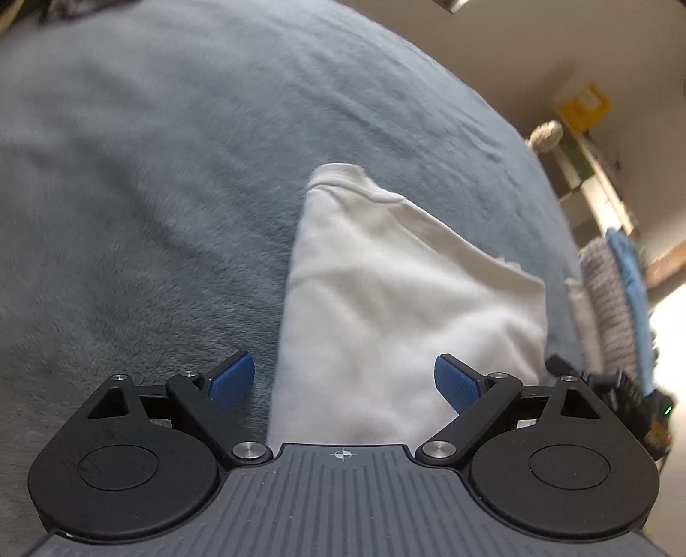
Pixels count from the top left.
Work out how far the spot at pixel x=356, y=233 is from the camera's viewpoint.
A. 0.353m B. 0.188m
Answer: B.
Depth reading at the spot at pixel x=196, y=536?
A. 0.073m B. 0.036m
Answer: B.
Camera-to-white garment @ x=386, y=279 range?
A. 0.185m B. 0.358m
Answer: A.
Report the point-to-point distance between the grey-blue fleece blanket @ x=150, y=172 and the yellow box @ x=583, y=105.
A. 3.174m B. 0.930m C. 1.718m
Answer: C.
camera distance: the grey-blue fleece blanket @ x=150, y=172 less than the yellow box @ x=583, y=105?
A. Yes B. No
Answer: A.
